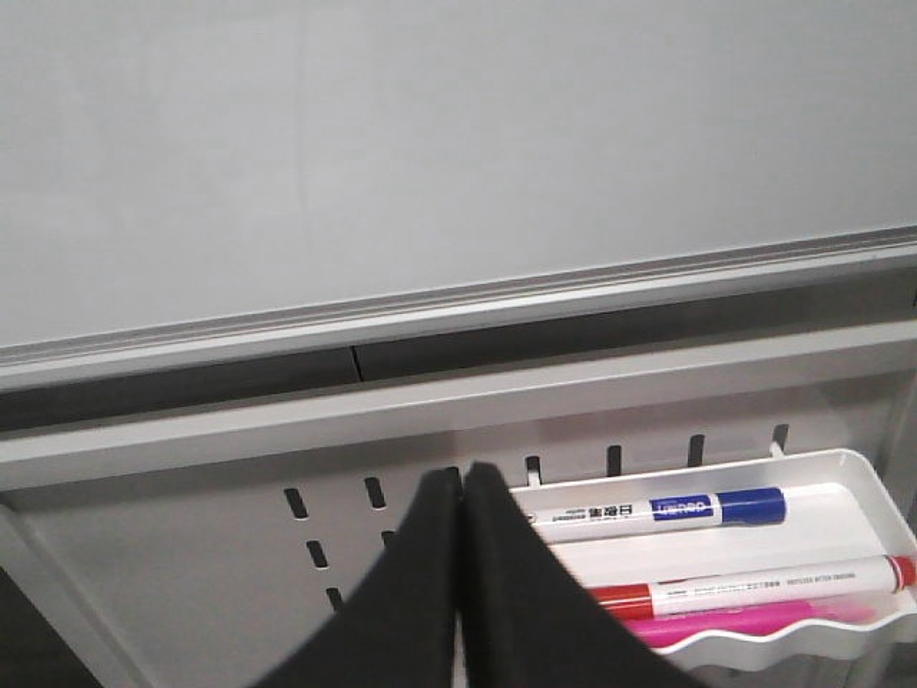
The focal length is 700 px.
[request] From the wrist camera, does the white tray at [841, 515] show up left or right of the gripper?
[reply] Pretty sure it's right.
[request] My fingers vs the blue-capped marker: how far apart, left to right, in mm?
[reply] Roughly 129mm to the right.
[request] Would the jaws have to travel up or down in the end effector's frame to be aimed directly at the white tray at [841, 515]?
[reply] It's down in the gripper's frame.
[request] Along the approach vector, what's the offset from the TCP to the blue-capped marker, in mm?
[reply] That'd be 155mm.
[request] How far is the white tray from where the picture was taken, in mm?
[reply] Looks like 303mm.
